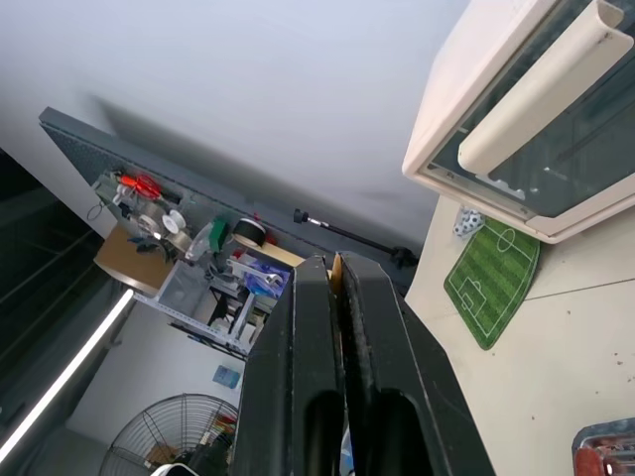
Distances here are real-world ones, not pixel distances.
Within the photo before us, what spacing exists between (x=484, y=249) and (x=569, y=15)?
0.36 meters

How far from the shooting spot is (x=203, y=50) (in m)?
0.90

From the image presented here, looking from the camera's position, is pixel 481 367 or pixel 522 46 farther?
pixel 481 367

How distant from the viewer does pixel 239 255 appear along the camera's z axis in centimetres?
142.4

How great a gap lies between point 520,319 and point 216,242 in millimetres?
1016

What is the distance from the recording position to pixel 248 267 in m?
1.41

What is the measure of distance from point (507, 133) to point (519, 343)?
0.25 meters

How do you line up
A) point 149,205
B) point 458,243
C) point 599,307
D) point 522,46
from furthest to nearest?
point 149,205 → point 458,243 → point 599,307 → point 522,46

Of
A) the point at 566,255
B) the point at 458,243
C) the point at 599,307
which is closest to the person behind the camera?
the point at 599,307

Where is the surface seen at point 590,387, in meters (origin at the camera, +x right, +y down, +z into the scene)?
(0.217, 0.116, 0.298)

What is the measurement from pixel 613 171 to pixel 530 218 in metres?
0.09

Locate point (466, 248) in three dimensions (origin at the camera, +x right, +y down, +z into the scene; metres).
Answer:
(0.237, 0.018, 0.591)

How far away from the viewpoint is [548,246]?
42.1cm

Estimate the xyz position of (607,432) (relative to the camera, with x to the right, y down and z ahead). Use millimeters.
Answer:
(203, 134, 264)

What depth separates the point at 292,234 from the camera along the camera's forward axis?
1141 mm

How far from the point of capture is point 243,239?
3.893ft

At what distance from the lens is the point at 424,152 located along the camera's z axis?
357 mm

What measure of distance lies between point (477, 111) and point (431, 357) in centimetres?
28.0

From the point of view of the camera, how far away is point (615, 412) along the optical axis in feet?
0.89

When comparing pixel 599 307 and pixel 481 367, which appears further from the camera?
pixel 481 367

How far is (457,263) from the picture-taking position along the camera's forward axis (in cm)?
60.4

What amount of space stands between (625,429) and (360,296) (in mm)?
292
